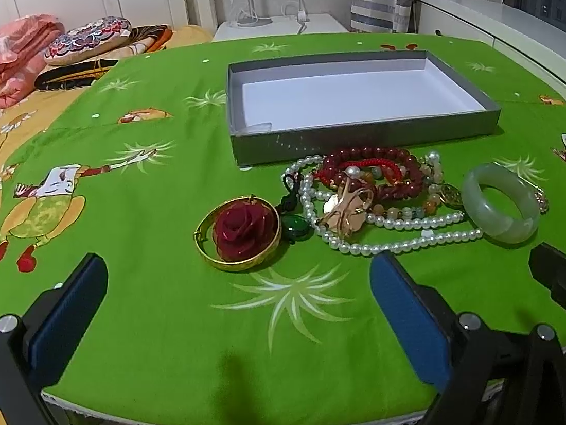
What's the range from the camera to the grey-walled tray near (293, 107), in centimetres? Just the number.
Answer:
34.5
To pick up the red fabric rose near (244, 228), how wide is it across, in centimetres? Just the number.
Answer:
4.5
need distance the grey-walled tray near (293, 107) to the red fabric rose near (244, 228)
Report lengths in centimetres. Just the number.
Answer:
18.6
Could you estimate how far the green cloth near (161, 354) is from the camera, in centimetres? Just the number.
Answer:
16.1
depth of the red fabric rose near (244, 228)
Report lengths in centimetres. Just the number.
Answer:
20.3
